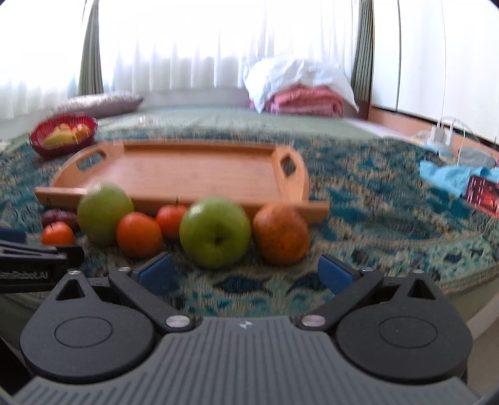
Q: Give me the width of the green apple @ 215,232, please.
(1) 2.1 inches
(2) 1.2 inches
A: (1) 2.1 inches
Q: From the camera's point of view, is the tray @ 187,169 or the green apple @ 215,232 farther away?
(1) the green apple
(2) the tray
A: (2) the tray
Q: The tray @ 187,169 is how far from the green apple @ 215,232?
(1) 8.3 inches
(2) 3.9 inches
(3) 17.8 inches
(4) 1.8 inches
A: (1) 8.3 inches
